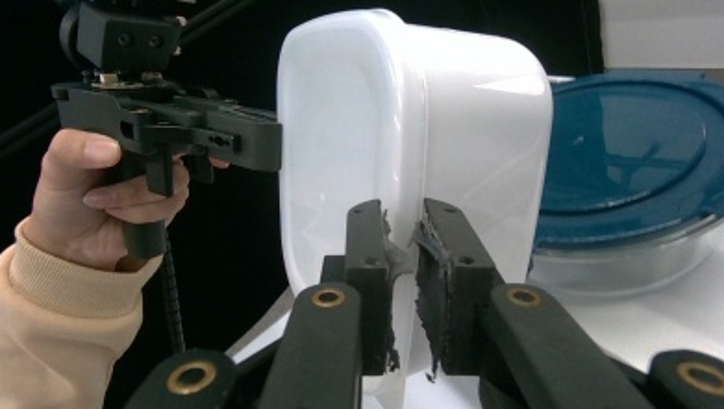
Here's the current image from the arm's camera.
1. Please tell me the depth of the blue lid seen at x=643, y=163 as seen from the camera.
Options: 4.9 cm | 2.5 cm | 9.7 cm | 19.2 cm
19.2 cm
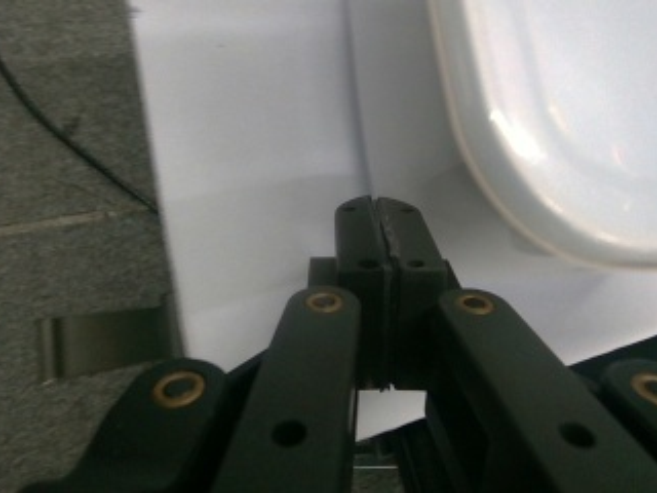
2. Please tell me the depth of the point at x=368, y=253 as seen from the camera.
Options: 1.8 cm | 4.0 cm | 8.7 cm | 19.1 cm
8.7 cm
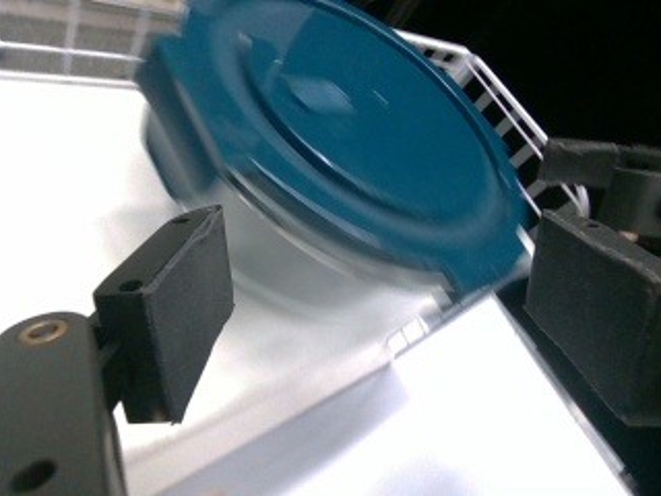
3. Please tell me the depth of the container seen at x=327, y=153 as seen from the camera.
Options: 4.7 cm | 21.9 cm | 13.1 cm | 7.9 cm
13.1 cm
